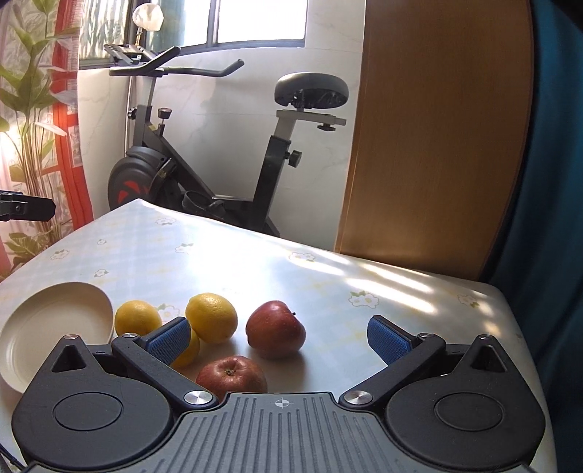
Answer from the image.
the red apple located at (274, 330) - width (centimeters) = 5.7
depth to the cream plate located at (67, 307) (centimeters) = 30.1
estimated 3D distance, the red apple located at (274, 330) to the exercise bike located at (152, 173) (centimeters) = 94.9
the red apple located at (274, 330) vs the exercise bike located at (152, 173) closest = red apple
